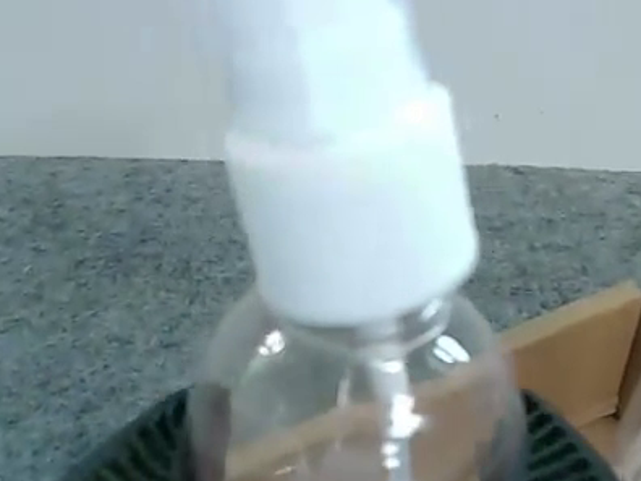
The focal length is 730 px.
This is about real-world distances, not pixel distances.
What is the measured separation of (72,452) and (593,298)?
0.133 m

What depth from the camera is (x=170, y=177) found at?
28.0 cm

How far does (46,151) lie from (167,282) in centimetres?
9.8

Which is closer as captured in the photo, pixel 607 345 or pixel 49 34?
pixel 607 345

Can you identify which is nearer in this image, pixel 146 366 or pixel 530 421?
pixel 530 421

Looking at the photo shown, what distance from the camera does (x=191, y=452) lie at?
10.4cm

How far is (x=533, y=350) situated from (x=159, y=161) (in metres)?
0.176

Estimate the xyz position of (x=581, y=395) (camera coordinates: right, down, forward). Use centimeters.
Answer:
(6.5, 3.9, 18.3)

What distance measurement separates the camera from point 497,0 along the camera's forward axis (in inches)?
10.18

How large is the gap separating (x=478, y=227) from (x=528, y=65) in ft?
0.210

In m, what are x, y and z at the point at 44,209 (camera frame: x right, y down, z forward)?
(-0.099, -0.011, 0.261)

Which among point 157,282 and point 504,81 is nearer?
point 157,282

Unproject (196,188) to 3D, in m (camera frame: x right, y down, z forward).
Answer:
(-0.047, -0.020, 0.275)

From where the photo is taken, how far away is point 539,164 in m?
0.297

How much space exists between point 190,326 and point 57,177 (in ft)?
0.324

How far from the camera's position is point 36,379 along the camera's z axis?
0.653ft

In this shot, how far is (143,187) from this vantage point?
0.275 metres

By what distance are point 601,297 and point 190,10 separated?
16.8 cm

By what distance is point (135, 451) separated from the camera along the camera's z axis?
0.099 meters

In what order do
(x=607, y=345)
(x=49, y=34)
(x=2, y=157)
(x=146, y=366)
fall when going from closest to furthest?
(x=607, y=345)
(x=146, y=366)
(x=49, y=34)
(x=2, y=157)

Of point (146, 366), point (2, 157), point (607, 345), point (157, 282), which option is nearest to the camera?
point (607, 345)

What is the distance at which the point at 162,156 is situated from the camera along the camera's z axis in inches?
11.50

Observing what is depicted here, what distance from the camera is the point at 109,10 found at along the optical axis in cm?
25.7
